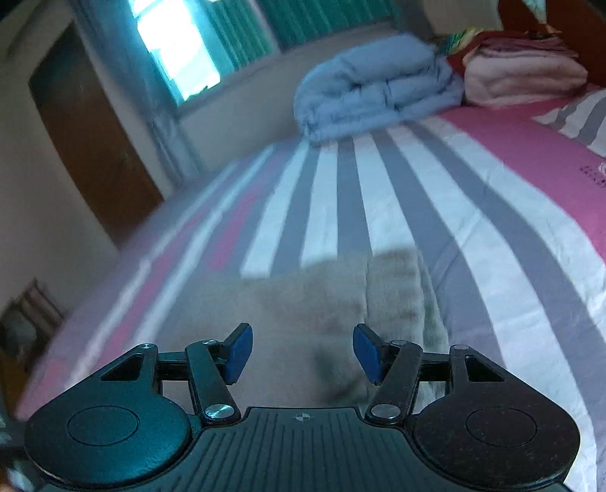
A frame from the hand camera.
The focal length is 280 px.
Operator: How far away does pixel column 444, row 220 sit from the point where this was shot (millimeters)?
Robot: It's roughly 342 millimeters from the lens.
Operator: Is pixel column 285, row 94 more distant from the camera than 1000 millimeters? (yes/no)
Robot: Yes
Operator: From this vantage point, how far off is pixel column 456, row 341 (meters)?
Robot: Depth: 0.21 meters.
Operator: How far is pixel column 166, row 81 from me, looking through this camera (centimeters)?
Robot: The depth is 147 centimeters.
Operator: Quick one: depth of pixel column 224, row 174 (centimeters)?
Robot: 113 centimeters.
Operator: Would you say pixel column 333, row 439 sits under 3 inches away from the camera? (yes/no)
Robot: Yes
